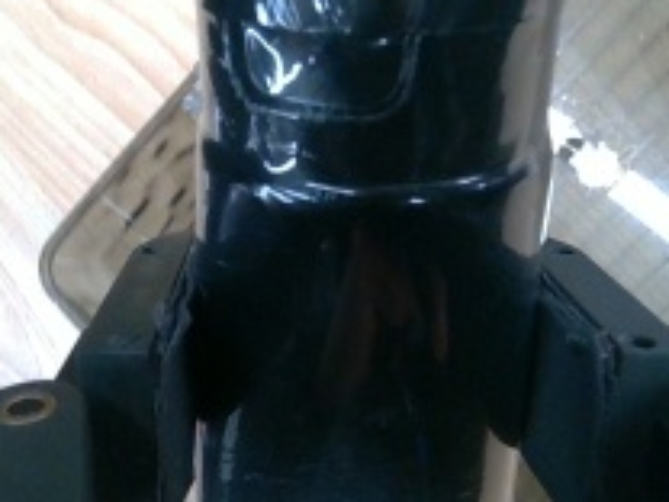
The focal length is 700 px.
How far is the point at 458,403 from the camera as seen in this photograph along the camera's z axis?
8.0 cm

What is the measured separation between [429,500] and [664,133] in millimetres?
180

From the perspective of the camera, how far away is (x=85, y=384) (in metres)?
0.071

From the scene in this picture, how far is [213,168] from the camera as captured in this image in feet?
0.249

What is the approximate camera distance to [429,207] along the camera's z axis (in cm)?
7.2

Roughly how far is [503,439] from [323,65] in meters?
0.050

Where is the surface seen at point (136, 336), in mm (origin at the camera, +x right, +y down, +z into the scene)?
(-21, 9, 73)

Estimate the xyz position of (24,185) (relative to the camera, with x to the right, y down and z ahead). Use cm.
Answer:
(-12.7, -2.7, 27.6)

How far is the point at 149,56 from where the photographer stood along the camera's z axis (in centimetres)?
26.5

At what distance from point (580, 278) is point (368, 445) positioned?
0.115 ft

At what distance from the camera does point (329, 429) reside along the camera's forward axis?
0.259 feet

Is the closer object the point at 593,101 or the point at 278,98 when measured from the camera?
the point at 278,98

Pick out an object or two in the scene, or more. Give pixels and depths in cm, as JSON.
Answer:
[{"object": "black bottle", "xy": [368, 181], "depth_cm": 7.1}]

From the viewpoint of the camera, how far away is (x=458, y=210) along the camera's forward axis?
73 millimetres

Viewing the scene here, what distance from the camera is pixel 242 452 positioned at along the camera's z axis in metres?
0.082

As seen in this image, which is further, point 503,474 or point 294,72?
point 503,474

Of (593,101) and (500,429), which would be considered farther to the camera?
(593,101)

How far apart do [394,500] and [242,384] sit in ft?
0.072
